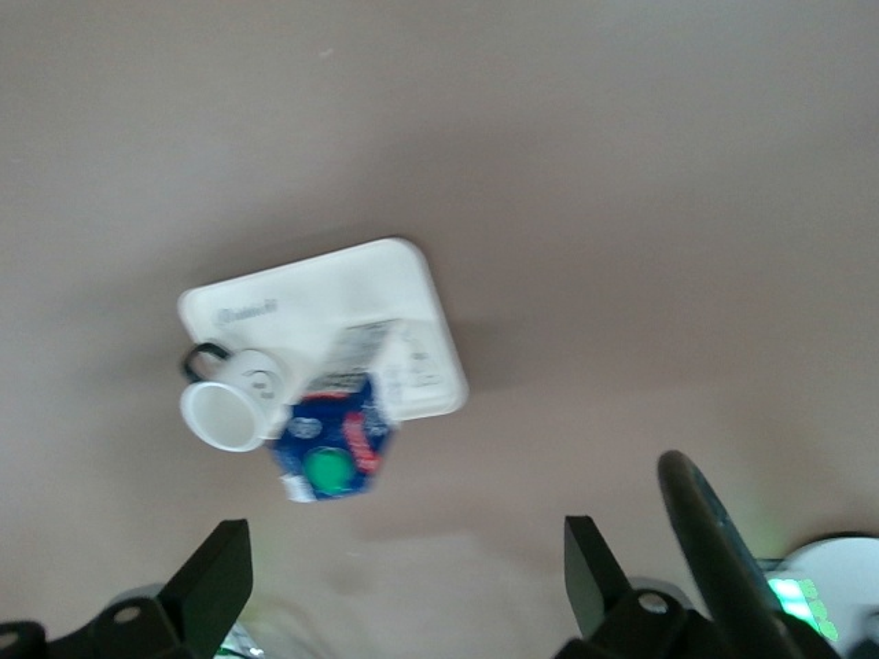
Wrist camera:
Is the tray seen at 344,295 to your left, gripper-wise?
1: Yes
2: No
1

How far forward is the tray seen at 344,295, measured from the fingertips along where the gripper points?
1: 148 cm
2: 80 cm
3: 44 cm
3

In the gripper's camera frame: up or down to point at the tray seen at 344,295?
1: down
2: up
2

